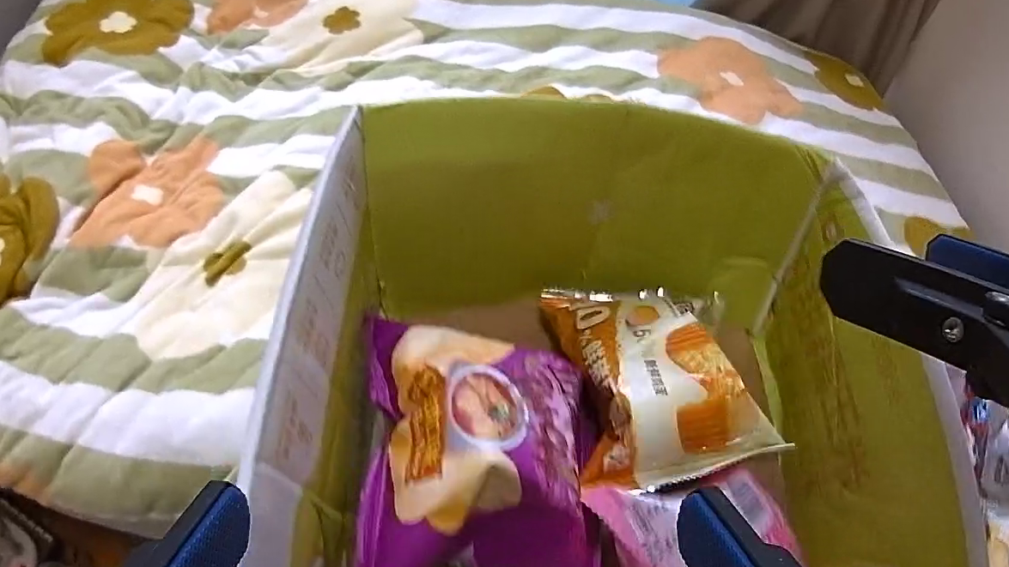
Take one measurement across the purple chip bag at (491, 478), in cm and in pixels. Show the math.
Physical span: about 8.4 cm
Endpoints: (369, 472), (578, 483)
Span in the image = sqrt((578 - 369)^2 + (483 - 472)^2) = 209 px
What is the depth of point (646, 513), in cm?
19.7
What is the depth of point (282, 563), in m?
0.152
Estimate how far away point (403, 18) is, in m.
0.859
